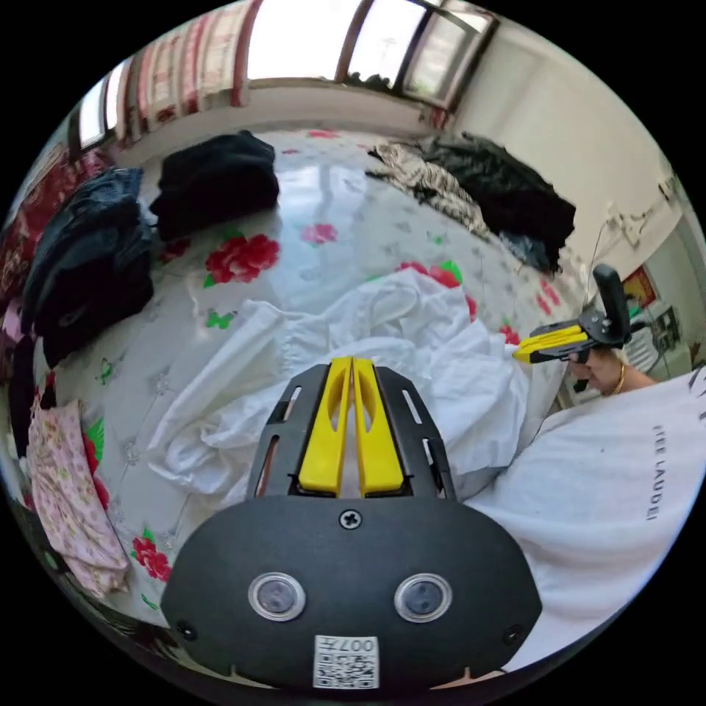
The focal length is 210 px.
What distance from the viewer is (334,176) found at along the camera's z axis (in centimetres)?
54.9

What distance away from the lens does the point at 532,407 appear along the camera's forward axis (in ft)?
1.142

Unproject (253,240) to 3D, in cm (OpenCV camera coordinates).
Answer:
(-21.7, -25.2, 36.4)

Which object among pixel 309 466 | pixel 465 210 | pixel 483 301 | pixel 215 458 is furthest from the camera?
pixel 465 210

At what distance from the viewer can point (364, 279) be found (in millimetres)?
371

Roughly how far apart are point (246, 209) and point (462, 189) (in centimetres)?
78.4

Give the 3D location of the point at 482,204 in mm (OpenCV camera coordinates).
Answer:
(511, -625, 598)

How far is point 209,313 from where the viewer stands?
0.946 feet

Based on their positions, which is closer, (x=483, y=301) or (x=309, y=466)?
(x=309, y=466)

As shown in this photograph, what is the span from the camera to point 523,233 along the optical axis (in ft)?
1.949

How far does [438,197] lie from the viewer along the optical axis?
566 mm

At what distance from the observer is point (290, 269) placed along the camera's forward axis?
13.79 inches

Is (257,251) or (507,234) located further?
(507,234)

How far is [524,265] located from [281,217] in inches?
34.55

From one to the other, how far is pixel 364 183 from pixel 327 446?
796 mm

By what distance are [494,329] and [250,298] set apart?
19.80 inches

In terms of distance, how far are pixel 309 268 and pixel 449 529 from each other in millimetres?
399

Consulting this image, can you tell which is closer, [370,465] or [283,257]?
[370,465]

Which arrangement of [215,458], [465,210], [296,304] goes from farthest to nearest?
[465,210], [296,304], [215,458]

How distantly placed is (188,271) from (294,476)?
45.0cm

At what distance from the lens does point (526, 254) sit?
2.010 feet

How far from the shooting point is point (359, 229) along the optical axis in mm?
433

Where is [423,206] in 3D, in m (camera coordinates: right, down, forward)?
(0.233, -0.520, 0.568)
